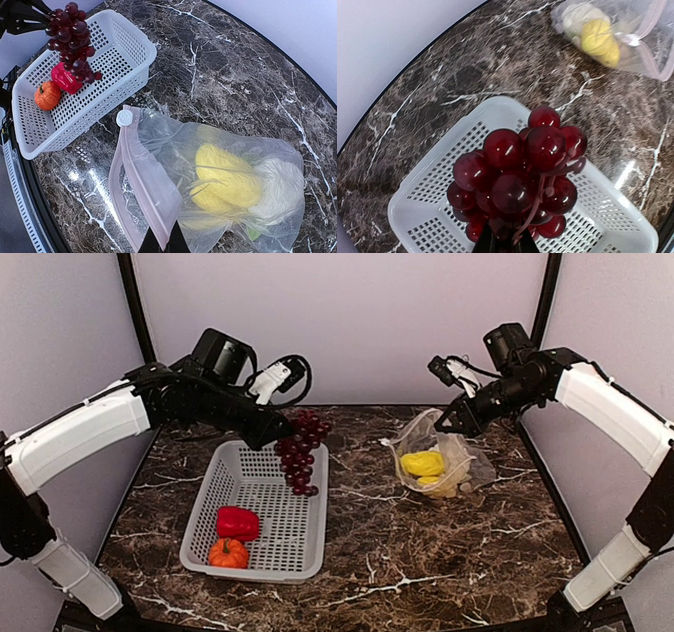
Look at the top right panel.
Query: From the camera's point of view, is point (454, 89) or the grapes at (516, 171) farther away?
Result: point (454, 89)
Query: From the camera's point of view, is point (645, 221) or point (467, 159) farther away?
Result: point (645, 221)
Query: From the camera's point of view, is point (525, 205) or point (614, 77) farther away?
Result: point (614, 77)
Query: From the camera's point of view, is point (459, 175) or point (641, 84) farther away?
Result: point (641, 84)
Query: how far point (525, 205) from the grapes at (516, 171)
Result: ~0.016 m
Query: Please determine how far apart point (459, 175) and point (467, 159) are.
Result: ~0.009 m
